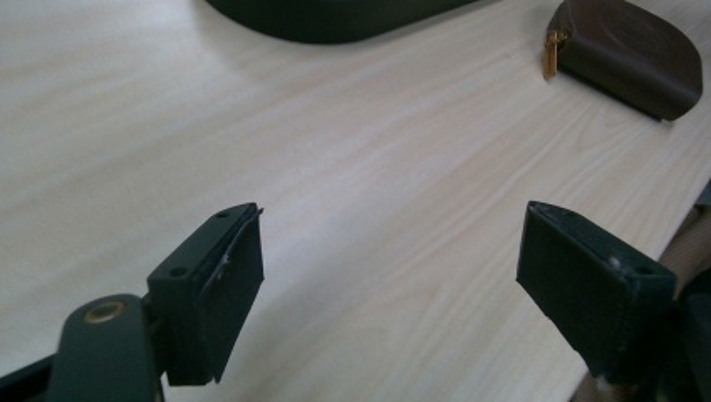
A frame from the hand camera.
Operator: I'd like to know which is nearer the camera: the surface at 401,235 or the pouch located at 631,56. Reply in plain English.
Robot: When the surface at 401,235 and the pouch located at 631,56 are compared by distance to the camera, the closer is the surface at 401,235.
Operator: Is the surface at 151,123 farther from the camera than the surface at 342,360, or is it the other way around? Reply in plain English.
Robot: Of the surface at 151,123 and the surface at 342,360, the more distant from the viewpoint is the surface at 151,123.
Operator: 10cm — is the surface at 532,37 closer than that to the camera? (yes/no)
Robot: no
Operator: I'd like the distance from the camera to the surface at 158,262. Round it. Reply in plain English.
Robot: Measured from the camera, the surface at 158,262 is 14cm away.
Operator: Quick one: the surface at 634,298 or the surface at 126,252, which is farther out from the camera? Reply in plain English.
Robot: Depth comparison of the surface at 126,252 and the surface at 634,298: the farther is the surface at 126,252.
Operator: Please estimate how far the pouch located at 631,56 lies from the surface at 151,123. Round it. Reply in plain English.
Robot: In the real scene, the pouch located at 631,56 and the surface at 151,123 are separated by 29cm, point to point.
